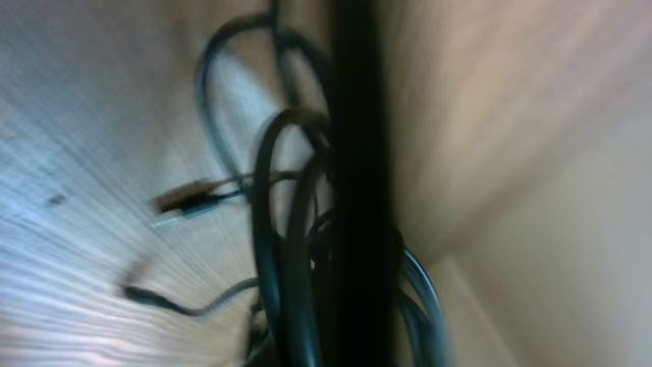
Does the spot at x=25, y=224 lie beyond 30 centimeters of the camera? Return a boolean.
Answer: false
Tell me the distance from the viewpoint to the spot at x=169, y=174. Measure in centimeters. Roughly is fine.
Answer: around 14 centimeters
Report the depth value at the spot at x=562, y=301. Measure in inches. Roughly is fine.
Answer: around 25 inches
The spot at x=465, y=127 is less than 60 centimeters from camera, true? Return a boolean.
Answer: true
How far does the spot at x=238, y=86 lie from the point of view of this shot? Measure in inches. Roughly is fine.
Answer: around 5 inches
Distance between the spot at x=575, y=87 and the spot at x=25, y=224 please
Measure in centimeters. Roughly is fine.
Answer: around 38 centimeters
